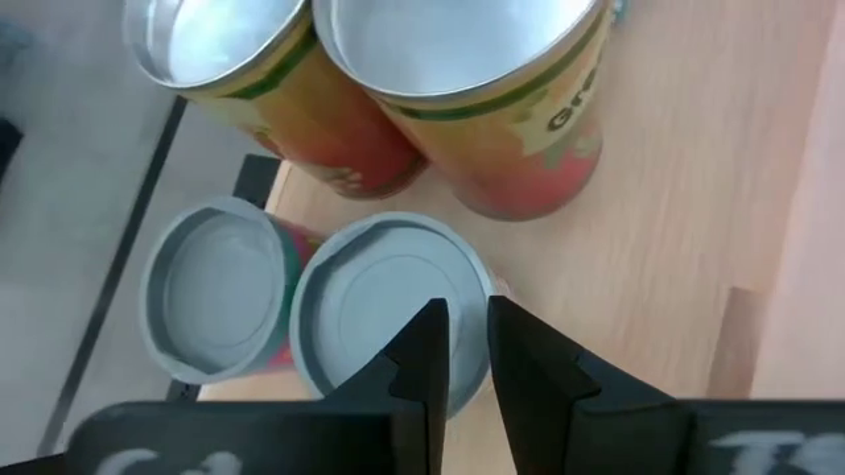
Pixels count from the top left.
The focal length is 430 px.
Left/right offset of the grey-lidded can @ <394, 263> with respect to the end effector? (in centimeters)
Answer: 2.0 centimetres left
How far does the arm still need to advance before the fingertips are even with the grey-lidded can @ <394, 263>? (in centimeters)
Answer: 2.5 centimetres
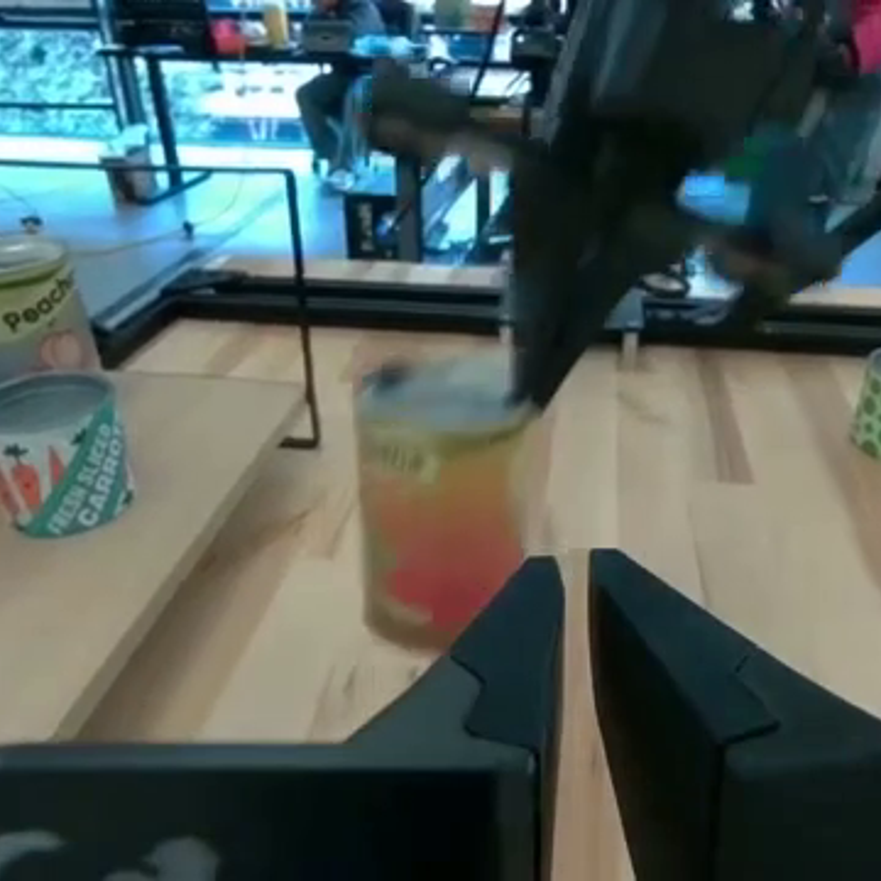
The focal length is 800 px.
Left/right offset of the grey-lidded can @ <8, 272> with respect to the end effector? (in centimeters)
Answer: 26.8 centimetres left
How far does the arm still need to advance before the fingertips are even with the grey-lidded can @ <8, 272>? (in centimeters)
Answer: 32.2 centimetres
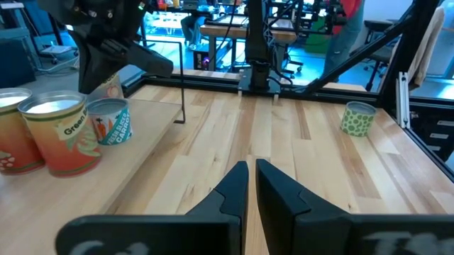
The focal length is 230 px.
Left/right offset of the carrot-labelled can @ <21, 158> with respect to the end effector? (in centimeters)
Answer: 29.2 centimetres left
How far does the arm still need to advance before the fingertips are even with the carrot-labelled can @ <21, 158>? (in centimeters)
Answer: 17.8 centimetres
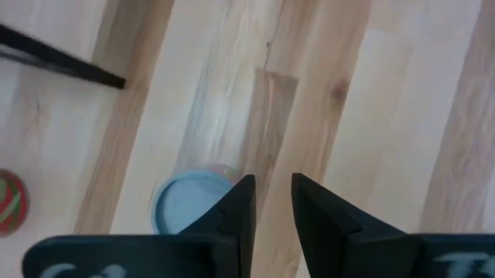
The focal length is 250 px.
Left/right offset of the small can @ <12, 189> with respect to the end effector? (in centimeters)
Answer: 22.7 centimetres left
How far does the arm still need to advance before the fingertips are even with the small can @ <12, 189>? (in centimeters)
Answer: 10.0 centimetres
